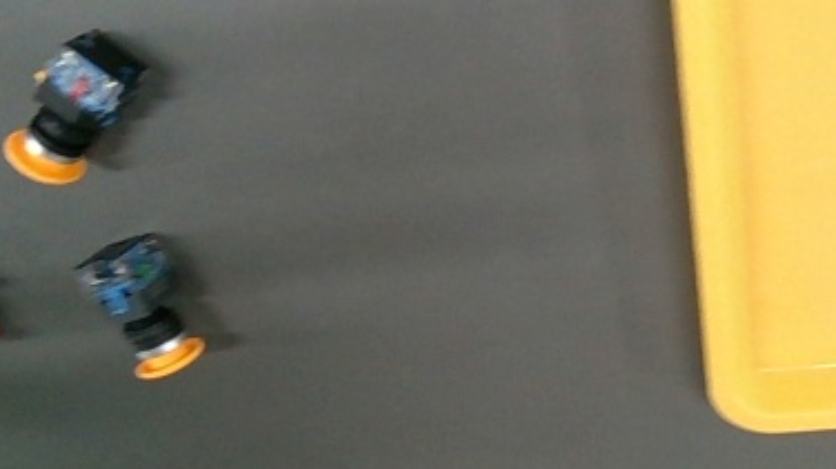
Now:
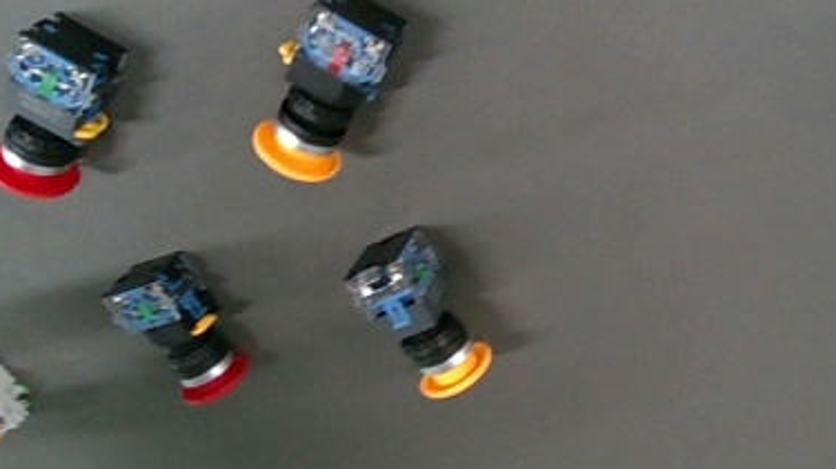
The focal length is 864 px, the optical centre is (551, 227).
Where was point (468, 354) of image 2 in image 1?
[180, 344]
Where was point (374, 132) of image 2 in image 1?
[118, 151]
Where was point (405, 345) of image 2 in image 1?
[127, 331]
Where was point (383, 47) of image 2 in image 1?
[116, 85]
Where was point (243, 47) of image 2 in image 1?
[11, 68]
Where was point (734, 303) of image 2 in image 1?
[408, 329]
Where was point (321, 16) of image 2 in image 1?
[67, 54]
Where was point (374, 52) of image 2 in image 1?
[108, 88]
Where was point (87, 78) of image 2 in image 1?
out of view
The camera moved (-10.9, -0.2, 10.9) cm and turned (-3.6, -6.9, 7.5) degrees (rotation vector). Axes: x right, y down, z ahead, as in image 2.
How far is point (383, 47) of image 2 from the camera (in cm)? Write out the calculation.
Match in image 1: (116, 85)
Lens distortion: small
With the camera's turn undone = (116, 85) rotated by (3.6, 6.9, -7.5) degrees = (218, 87)
Disparity in x = 218 - 383 = -165 px
Pixels from centre = 218 - 551 = -333 px
Depth = (focal length * move right - pixels from centre * move ahead) / disparity = (864 * (-10.9) - (-333) * 10.9) / (-165) = (-9417.6 - (-3629.7)) / (-165) = -5787.9 / (-165) = 35.1 cm
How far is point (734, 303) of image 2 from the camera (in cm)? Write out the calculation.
Match in image 1: (408, 329)
Lens distortion: small
With the camera's turn undone = (408, 329) rotated by (3.6, 6.9, -7.5) degrees = (524, 284)
Disparity in x = 524 - 734 = -210 px
Pixels from centre = 524 - 551 = -27 px
Depth = (focal length * move right - pixels from centre * move ahead) / disparity = (864 * (-10.9) - (-27) * 10.9) / (-210) = (-9417.6 - (-294.3)) / (-210) = -9123.3 / (-210) = 43.4 cm
